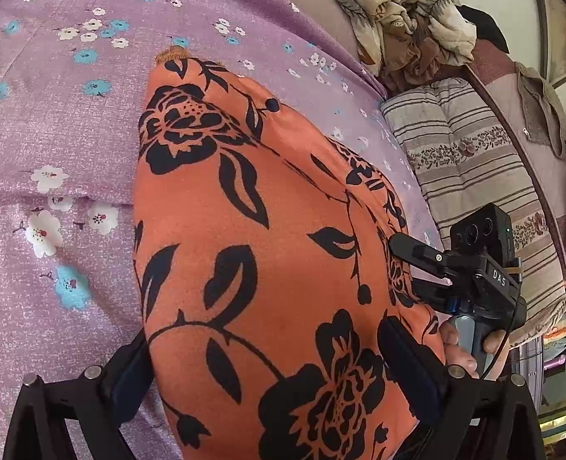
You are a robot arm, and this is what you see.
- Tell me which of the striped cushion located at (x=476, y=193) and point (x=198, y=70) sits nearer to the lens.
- Point (x=198, y=70) is the nearer one.
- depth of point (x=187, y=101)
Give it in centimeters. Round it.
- The camera is 12 centimeters from point (x=187, y=101).
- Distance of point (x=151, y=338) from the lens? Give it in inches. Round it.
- Point (x=151, y=338) sits about 3 inches away.
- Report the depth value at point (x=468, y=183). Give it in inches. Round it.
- It's 20 inches away.
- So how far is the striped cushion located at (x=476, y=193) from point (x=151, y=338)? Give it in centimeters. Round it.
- Roughly 69 centimeters in a straight line.
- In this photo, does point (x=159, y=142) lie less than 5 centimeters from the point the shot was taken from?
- No
